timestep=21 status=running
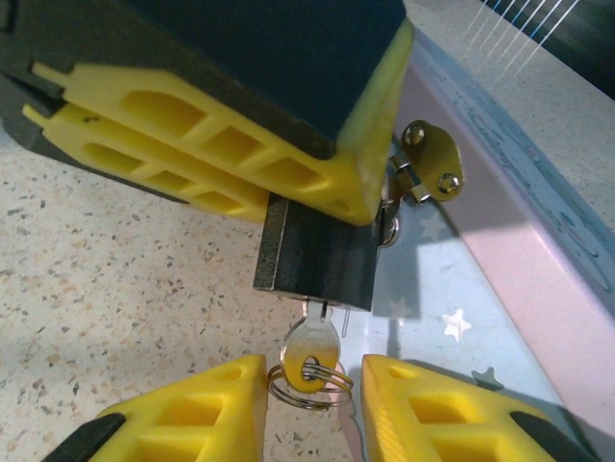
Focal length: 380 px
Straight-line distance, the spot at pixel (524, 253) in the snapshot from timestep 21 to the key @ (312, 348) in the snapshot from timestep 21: 47 millimetres.
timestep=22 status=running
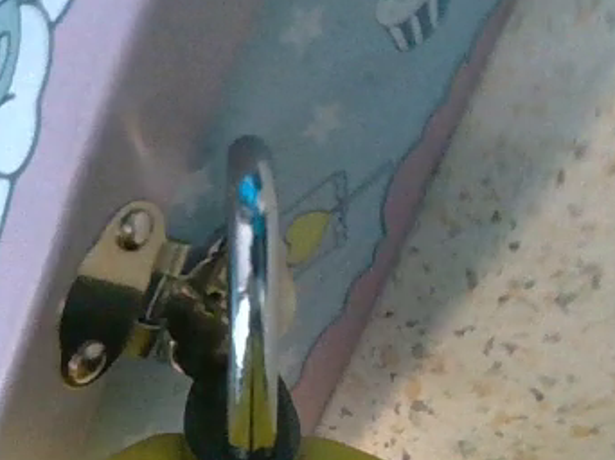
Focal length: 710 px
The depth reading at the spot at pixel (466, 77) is 118 millimetres.
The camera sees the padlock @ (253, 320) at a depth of 68 millimetres.
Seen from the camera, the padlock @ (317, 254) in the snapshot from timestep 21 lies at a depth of 79 millimetres.
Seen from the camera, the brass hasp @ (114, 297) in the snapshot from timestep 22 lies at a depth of 77 millimetres.
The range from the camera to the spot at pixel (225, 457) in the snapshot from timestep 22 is 70 millimetres.
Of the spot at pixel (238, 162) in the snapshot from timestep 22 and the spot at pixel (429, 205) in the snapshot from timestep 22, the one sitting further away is the spot at pixel (429, 205) in the snapshot from timestep 22.
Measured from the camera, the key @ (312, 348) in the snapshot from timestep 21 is 84 millimetres away.
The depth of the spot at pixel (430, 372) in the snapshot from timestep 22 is 126 millimetres.
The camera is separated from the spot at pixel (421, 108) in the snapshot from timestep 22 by 110 millimetres.
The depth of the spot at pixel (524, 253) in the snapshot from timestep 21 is 72 millimetres.
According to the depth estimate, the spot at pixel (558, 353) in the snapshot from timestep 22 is 115 millimetres from the camera.
